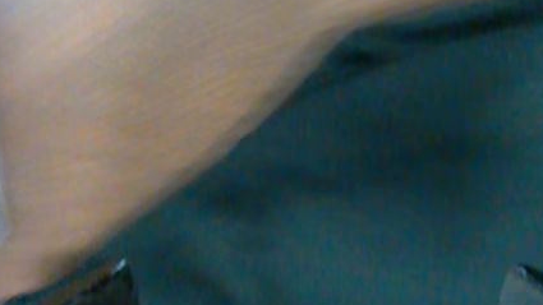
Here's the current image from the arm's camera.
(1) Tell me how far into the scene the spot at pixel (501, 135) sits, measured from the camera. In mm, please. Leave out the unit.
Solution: 147
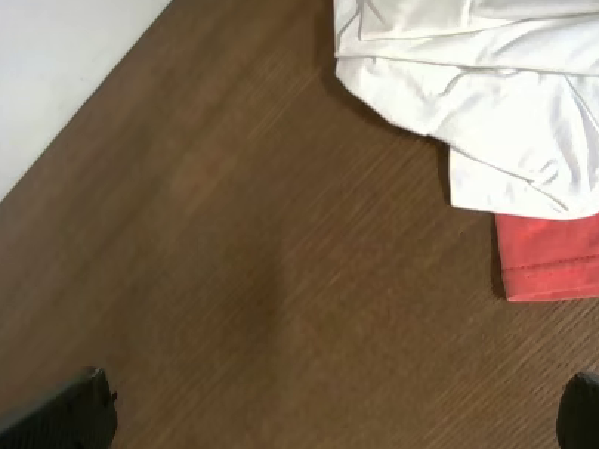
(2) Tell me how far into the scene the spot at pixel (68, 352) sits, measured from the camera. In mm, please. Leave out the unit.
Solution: 355
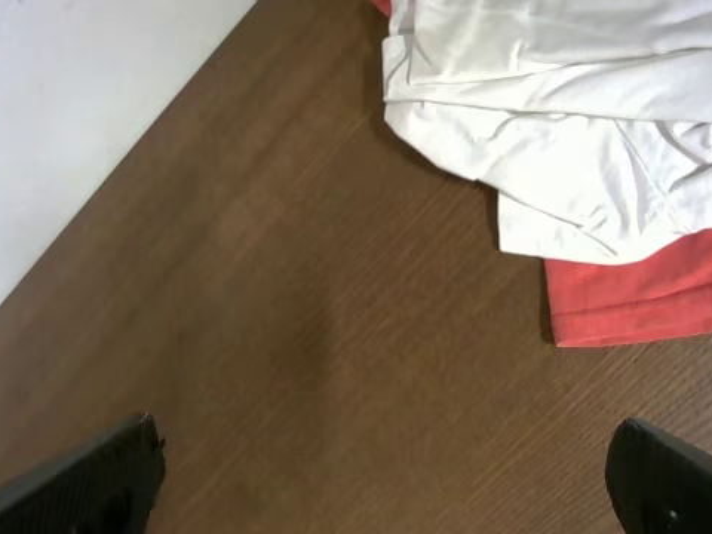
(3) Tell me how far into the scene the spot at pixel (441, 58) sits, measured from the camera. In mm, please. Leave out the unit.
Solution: 267
